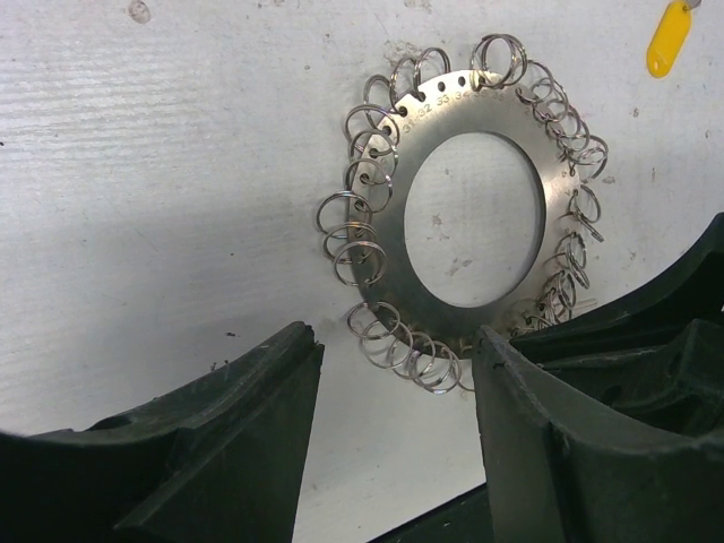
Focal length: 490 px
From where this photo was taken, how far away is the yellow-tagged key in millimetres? The depth is 292 millimetres.
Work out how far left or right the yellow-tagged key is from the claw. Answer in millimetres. Roughly 154 millimetres right.
